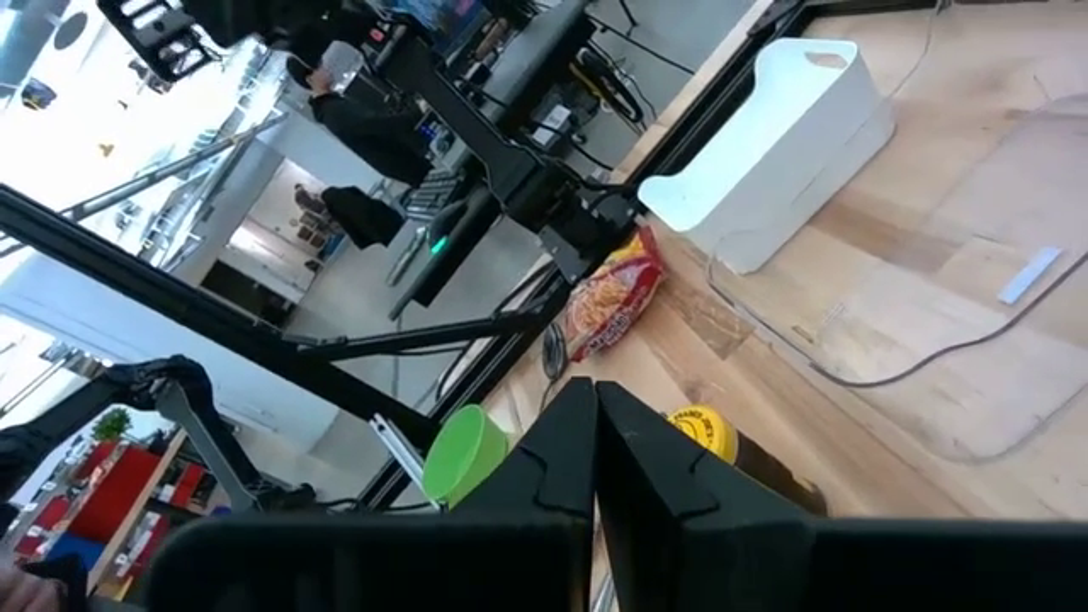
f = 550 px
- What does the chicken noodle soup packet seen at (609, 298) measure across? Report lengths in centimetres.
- 6.9 centimetres
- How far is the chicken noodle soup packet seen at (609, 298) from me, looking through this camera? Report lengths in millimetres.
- 577 millimetres
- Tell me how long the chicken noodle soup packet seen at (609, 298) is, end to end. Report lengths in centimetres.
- 13.8 centimetres
